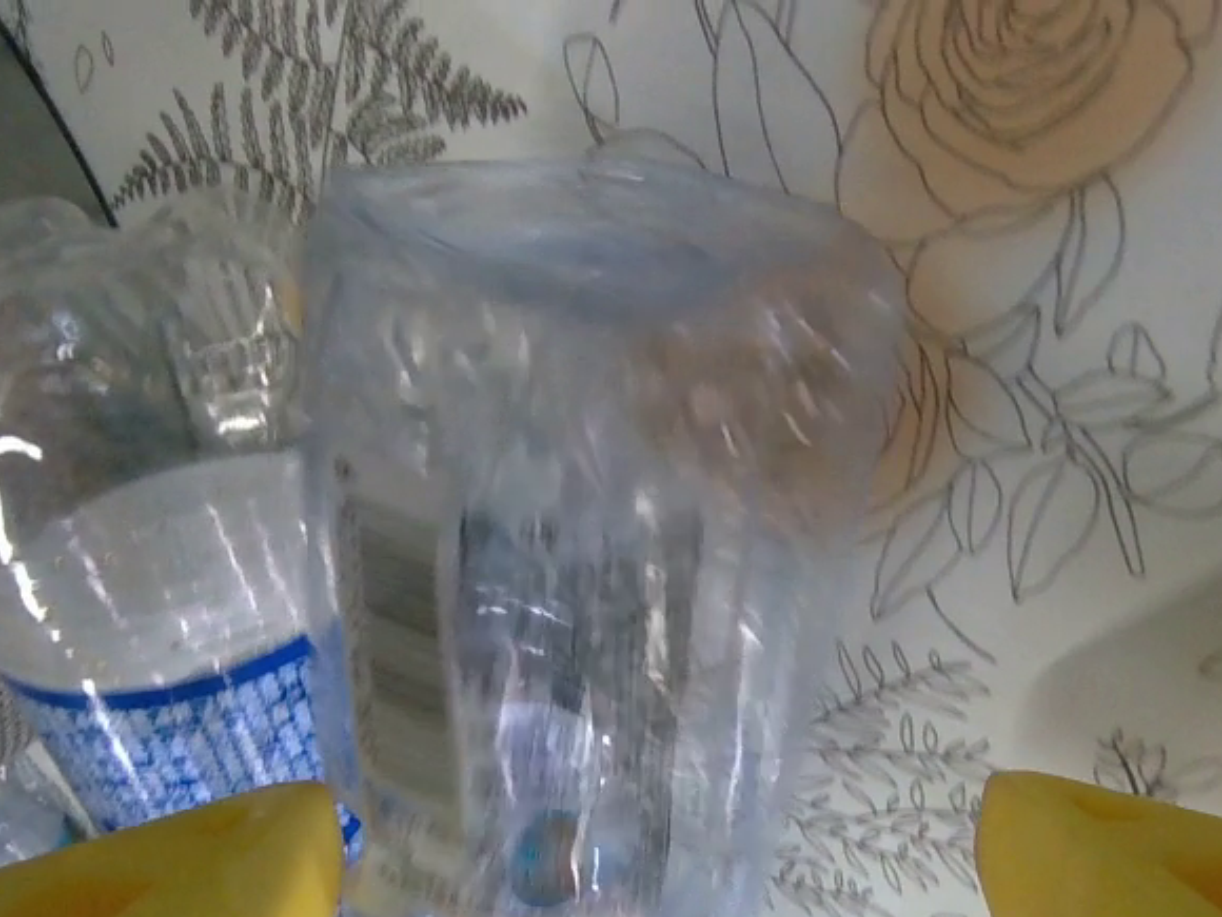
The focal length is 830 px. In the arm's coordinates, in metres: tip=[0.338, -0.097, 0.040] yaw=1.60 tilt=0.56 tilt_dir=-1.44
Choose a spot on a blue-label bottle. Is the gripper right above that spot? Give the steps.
Blue-label bottle: at (142, 633)
Spot straight below the gripper: (772, 669)
Offset right in the image ≈ -0.056 m
Offset up in the image ≈ 0.019 m
Image right, in the arm's axes = (cos(yaw), sin(yaw)) = (cos(1.60), sin(1.60)) = (-0.029, 1.000)
Image up, in the arm's axes = (-sin(yaw), cos(yaw)) = (-1.000, -0.029)
Move = offset right × image right + offset up × image up = -0.056 × (-0.029, 1.000) + 0.019 × (-1.000, -0.029) = (-0.017, -0.057) m
Goal = tip + move = (0.338, -0.097) + (-0.017, -0.057) = (0.321, -0.154) m
Distance to move = √((-0.017)² + (-0.057)²) = 0.059 m
Lined up (within 0.02 m)? 0.059 ≥ 0.02, so no
